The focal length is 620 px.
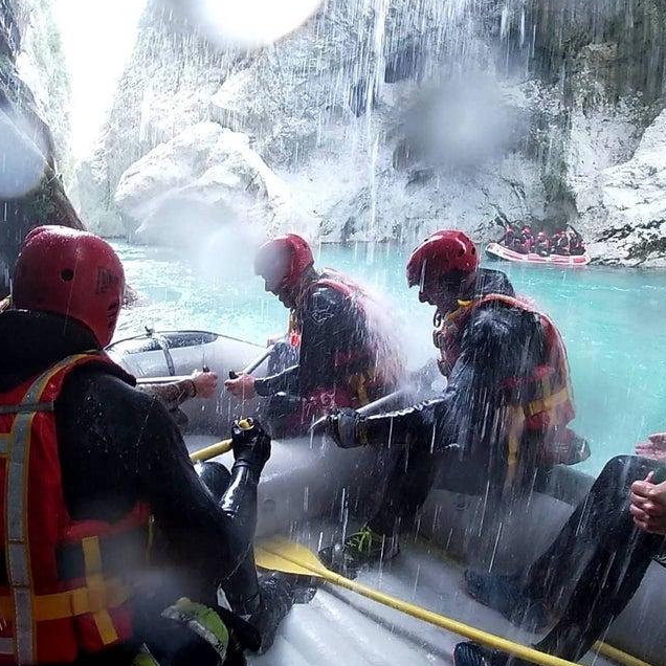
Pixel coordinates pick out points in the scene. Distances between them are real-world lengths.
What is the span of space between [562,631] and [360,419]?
1.04 metres

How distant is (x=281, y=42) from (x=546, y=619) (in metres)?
29.6

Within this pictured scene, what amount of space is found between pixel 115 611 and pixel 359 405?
6.80 ft

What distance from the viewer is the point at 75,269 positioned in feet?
4.38

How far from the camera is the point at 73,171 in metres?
30.8

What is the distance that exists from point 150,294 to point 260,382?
38.9 feet

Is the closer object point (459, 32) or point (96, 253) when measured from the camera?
point (96, 253)

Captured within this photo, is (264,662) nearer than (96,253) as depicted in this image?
No

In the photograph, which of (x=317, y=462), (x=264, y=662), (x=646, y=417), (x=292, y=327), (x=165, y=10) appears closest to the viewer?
(x=264, y=662)

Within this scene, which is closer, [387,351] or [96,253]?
[96,253]

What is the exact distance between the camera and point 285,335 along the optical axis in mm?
4104

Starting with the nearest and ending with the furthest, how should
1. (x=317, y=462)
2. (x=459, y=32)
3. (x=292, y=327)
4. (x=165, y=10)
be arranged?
(x=317, y=462), (x=292, y=327), (x=459, y=32), (x=165, y=10)

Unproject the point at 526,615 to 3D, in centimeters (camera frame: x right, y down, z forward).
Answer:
(72, 105, 230)

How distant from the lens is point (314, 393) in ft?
10.6

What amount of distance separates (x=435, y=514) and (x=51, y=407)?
84.1 inches

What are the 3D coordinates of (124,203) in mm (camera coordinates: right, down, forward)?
(-8667, -5370, 26191)

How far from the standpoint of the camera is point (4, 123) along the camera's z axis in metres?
7.35

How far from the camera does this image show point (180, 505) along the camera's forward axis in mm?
1283

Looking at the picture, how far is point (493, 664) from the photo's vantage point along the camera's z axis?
205cm

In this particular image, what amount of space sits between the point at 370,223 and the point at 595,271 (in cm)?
1079

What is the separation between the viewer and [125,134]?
3079 cm

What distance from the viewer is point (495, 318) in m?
2.36

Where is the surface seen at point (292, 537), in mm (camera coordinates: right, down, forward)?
(-192, 979, 2991)
